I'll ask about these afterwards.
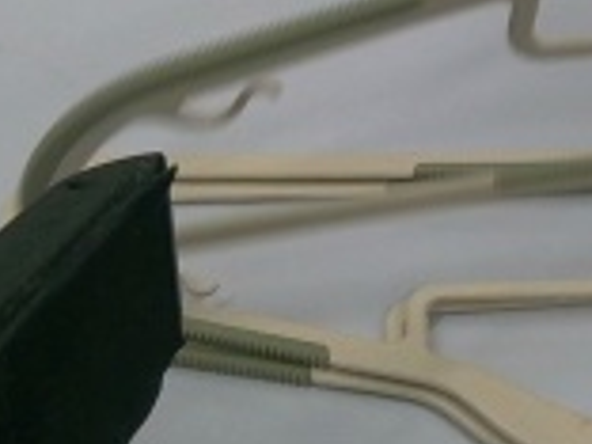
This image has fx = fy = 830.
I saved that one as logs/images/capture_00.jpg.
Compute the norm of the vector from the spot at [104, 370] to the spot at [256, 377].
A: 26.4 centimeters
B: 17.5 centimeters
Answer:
B
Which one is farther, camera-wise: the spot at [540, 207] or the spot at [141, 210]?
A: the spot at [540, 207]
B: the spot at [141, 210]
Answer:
A
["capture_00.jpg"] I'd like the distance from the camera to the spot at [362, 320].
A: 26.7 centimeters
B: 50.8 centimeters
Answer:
A
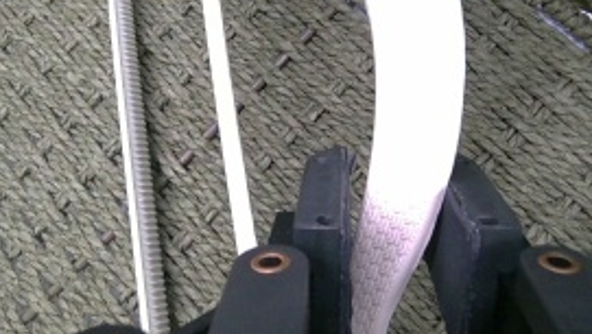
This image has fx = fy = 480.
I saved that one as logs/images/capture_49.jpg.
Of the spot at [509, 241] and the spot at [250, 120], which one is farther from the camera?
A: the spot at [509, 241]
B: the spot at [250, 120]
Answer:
B
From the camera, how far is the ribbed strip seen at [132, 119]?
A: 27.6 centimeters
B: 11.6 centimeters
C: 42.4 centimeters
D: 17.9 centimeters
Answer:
D
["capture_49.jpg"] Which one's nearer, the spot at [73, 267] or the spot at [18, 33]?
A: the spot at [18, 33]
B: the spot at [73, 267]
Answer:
B
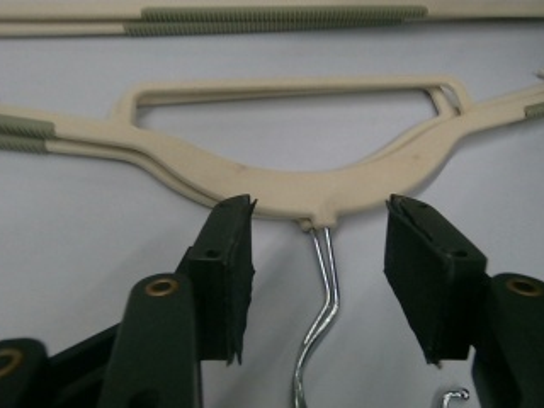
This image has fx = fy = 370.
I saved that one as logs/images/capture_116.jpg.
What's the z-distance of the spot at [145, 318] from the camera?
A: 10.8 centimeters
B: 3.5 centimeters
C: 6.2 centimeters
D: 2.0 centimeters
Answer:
C
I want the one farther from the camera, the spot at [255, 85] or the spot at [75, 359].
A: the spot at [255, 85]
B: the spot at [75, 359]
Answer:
A
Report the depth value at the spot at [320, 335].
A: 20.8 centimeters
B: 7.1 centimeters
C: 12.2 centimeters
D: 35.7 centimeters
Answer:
C
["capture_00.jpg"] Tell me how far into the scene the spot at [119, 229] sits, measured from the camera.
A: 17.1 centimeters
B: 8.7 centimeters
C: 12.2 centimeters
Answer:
B
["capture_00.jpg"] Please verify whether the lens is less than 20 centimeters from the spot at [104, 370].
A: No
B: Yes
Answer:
B
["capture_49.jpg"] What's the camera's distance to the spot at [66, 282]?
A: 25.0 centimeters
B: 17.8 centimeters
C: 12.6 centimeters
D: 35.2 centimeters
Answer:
B
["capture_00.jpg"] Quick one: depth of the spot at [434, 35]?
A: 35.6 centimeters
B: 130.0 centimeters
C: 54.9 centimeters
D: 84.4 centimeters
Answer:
A
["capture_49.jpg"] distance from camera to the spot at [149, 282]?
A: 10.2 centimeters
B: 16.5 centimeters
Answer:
B
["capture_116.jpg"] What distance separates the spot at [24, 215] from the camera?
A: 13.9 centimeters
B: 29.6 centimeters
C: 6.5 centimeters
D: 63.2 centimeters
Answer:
A
